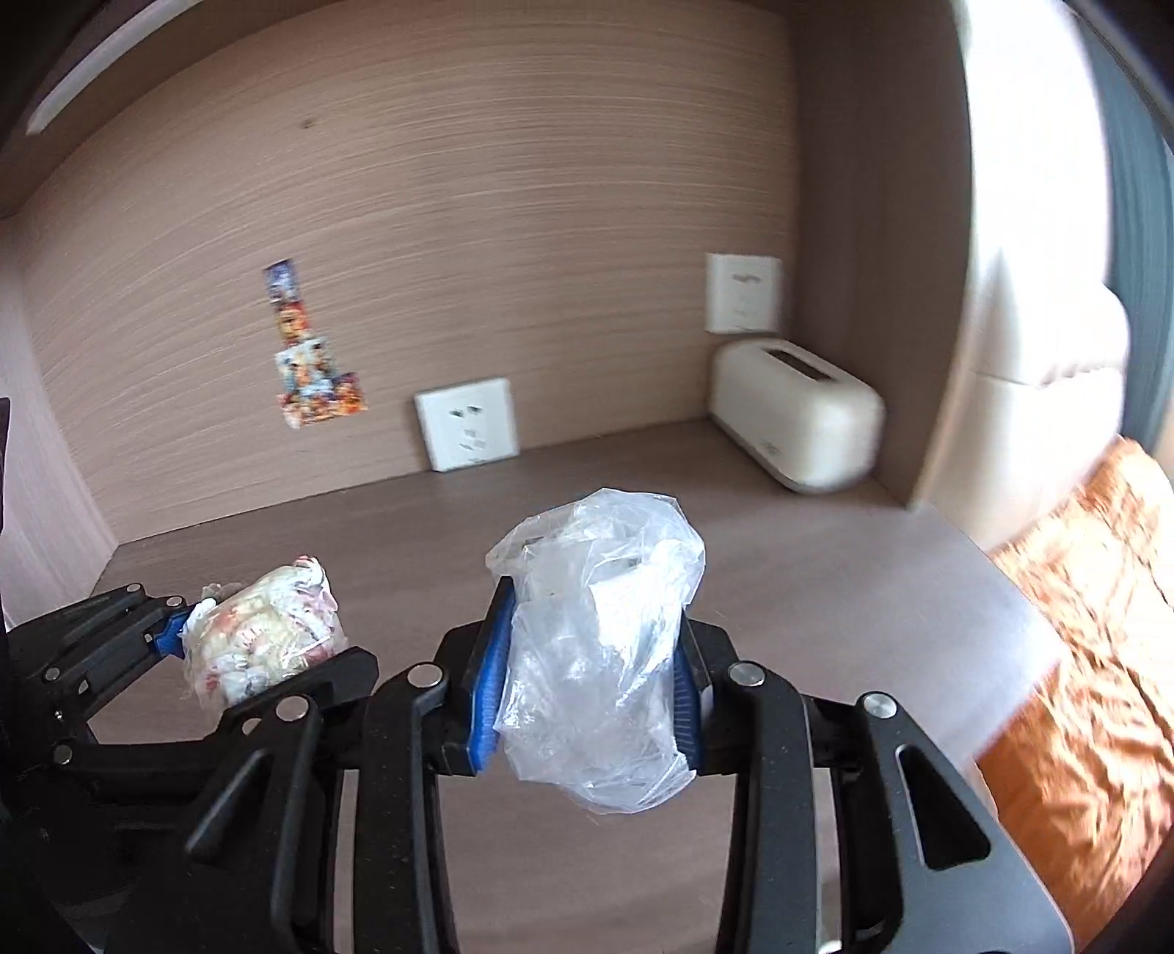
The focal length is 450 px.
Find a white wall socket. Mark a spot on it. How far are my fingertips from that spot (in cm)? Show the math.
Where the fingertips would meet: at (589, 606), depth ≈ 12.9 cm
White wall socket: at (467, 422), depth ≈ 41.8 cm
Ahead = object depth − fingertip depth = 41.8 − 12.9 = 28.9 cm
Right of the fingertips ≈ -11.5 cm
Down from the fingertips ≈ -9.4 cm
Total distance = √(ahead² + right² + down²) = √(28.9² + (-11.5)² + (-9.4)²) = 32.5 cm
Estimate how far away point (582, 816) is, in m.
0.180
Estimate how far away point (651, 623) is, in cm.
9.8
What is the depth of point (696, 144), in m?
0.328
